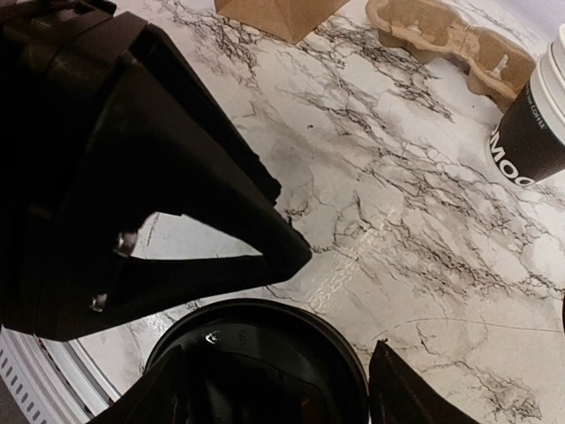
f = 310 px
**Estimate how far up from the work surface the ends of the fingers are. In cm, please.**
The tips are 12.0 cm up.

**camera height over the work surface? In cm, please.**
It's 22.5 cm up.

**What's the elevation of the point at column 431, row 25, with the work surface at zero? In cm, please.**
It's 1.9 cm up.

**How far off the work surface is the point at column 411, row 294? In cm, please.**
Its height is 0.0 cm.

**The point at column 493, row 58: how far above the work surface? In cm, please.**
Its height is 1.9 cm.

